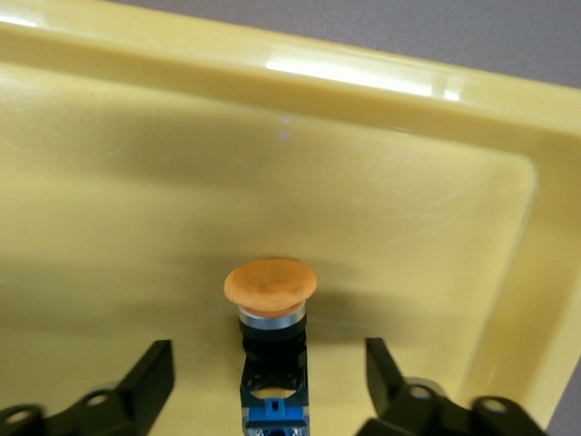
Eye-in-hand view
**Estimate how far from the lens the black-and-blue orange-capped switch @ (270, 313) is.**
0.139 m

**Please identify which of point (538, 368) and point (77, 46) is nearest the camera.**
point (77, 46)

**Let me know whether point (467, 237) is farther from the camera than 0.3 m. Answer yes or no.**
no

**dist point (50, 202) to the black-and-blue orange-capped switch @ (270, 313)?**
0.113 m

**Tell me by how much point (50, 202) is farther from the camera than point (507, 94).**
0.037 m

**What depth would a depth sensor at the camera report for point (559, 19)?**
0.134 m

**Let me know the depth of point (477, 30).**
0.136 m

